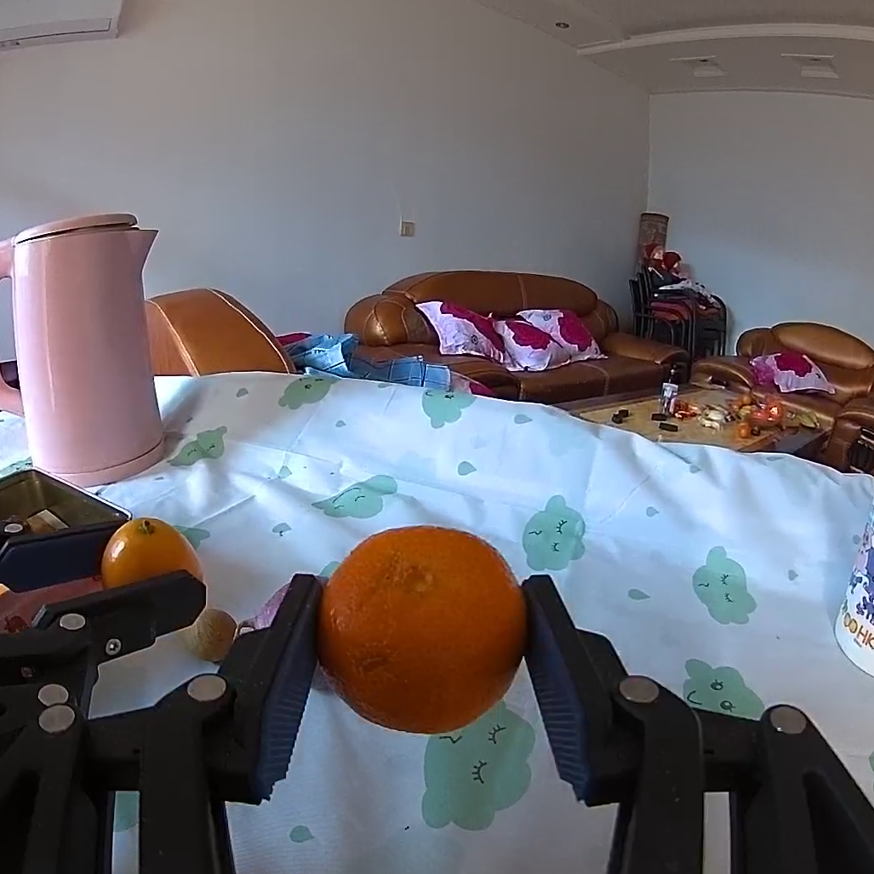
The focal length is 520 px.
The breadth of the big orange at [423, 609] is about 0.04 m.
